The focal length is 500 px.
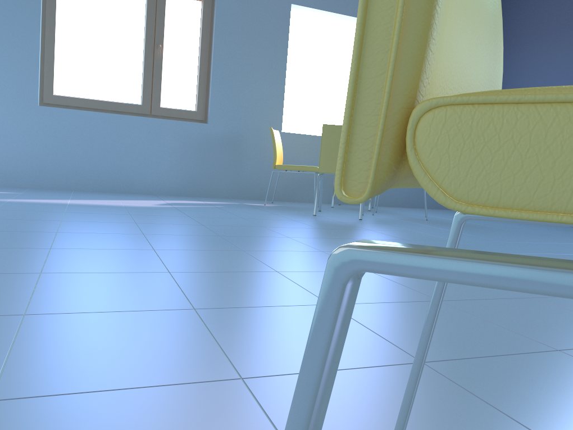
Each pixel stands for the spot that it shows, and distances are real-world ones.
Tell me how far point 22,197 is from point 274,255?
95.3 inches

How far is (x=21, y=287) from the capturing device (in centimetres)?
123

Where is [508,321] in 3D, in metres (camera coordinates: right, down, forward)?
(0.56, 0.27, 1.26)

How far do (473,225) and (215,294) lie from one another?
3280mm

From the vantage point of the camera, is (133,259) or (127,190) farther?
(127,190)

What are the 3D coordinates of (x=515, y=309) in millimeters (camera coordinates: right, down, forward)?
(636, 264, 1385)

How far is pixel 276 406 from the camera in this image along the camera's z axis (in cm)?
72

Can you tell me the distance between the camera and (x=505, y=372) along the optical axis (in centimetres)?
91

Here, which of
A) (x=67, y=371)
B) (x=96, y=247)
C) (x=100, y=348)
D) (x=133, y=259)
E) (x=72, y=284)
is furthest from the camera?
(x=96, y=247)

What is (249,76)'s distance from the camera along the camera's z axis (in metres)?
4.90

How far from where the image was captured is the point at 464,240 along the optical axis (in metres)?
2.94

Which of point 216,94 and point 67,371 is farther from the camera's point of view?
point 216,94

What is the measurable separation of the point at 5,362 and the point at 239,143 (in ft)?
13.9

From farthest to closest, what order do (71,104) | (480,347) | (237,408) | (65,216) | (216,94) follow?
(216,94), (71,104), (65,216), (480,347), (237,408)

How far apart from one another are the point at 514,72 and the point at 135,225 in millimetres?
4654

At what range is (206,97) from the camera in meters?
4.84

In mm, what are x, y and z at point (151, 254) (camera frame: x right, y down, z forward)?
(-483, 141, 1782)

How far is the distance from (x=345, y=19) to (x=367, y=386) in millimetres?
5149

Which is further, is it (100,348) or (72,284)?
(72,284)

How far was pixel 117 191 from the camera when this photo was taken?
15.0ft

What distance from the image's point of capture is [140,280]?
139 centimetres

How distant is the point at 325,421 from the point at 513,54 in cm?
573

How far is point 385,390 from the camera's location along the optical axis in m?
0.80
